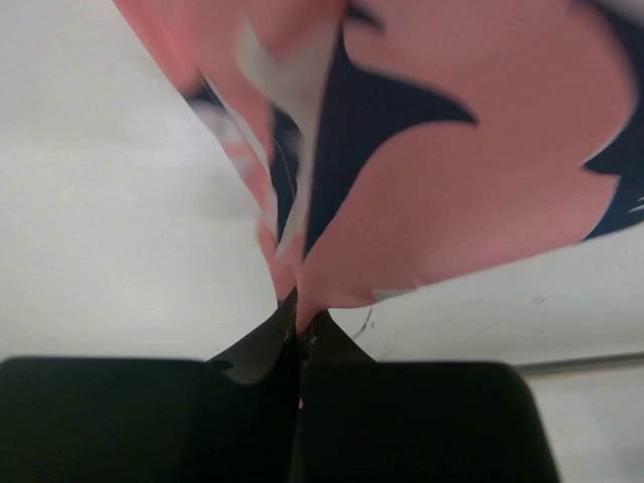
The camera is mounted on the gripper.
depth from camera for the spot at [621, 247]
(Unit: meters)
0.233 m.
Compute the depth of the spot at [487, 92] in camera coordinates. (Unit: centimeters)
16.7 cm.
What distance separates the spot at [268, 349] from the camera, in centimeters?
8.4 cm.
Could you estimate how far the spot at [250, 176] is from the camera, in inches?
6.9 in.
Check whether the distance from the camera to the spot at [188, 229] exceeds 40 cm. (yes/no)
No.
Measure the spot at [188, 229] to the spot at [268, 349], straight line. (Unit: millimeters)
124 mm.
